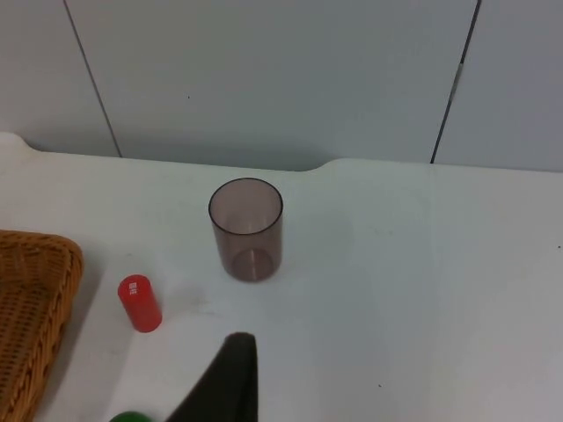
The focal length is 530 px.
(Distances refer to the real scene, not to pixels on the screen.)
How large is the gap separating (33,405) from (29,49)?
0.382m

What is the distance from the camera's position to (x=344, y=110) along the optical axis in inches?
24.05

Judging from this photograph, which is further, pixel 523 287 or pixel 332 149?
pixel 332 149

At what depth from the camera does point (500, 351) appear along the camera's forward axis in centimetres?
50.7

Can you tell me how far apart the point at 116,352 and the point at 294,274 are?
19.2 cm

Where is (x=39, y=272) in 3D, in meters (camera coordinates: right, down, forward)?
(-0.237, 0.045, 0.532)

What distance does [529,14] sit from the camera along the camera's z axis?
48.9 cm

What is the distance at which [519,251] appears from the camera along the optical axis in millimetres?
581

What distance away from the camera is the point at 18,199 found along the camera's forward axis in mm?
648

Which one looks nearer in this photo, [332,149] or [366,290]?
[366,290]

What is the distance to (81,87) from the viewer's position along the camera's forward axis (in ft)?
2.083

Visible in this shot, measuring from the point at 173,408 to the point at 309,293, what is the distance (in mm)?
172

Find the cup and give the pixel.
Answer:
(246, 229)

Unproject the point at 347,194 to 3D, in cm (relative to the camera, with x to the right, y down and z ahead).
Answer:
(8.1, -3.8, 64.0)

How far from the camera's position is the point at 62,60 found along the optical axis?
60.6 centimetres

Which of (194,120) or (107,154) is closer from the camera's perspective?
(194,120)

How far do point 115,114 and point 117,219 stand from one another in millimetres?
136

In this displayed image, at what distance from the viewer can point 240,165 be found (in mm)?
709
